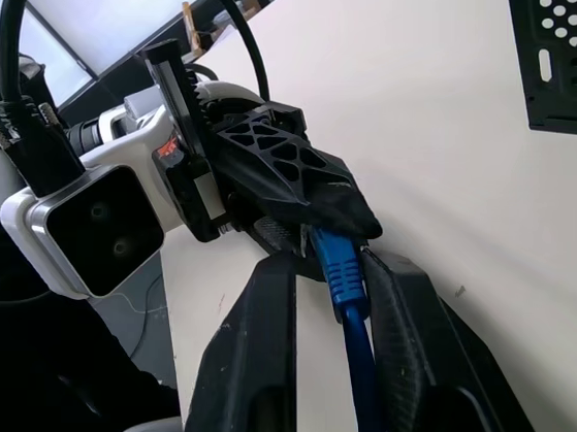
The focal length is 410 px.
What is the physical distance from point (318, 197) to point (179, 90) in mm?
63

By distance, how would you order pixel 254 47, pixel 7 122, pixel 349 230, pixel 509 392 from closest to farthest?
pixel 509 392, pixel 349 230, pixel 7 122, pixel 254 47

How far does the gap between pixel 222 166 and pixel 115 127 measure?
13.4cm

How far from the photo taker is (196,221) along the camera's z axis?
0.165 metres

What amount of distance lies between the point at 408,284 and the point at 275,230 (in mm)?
79

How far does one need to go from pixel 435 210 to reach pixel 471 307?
0.063m

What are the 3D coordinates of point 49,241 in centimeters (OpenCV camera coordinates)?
(-8.2, 0.9, 13.8)

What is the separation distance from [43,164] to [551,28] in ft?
0.732

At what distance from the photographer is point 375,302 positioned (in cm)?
8.1

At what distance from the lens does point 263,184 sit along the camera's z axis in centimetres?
12.1

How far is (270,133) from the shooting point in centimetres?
14.2

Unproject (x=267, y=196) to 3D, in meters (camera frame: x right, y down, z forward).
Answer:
(-0.006, -0.006, 0.116)

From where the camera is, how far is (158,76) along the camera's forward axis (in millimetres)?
133

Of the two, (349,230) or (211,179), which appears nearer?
(349,230)

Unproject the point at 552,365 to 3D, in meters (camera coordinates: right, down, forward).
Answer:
(0.102, 0.058, 0.154)

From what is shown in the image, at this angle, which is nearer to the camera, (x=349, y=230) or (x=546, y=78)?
(x=349, y=230)

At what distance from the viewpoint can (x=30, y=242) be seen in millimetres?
141

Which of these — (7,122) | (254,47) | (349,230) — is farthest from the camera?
(254,47)

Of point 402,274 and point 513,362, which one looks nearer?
point 402,274

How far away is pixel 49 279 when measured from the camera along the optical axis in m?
0.152

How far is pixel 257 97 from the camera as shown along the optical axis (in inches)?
7.85

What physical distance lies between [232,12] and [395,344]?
168 mm

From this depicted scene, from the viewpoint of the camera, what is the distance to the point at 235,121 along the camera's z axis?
0.525 ft
